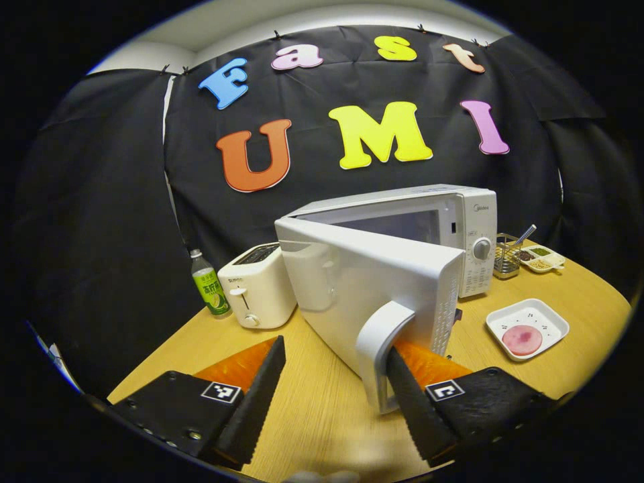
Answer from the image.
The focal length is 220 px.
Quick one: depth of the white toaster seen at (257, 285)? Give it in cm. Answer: About 37.1 cm
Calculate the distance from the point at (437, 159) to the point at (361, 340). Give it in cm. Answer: About 75.8 cm
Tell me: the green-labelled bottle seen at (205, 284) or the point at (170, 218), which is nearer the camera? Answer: The green-labelled bottle seen at (205, 284)
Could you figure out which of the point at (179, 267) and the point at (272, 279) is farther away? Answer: The point at (179, 267)
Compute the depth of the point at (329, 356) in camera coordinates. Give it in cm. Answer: About 29.9 cm
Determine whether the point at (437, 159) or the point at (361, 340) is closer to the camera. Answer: The point at (361, 340)
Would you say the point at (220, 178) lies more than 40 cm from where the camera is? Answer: Yes
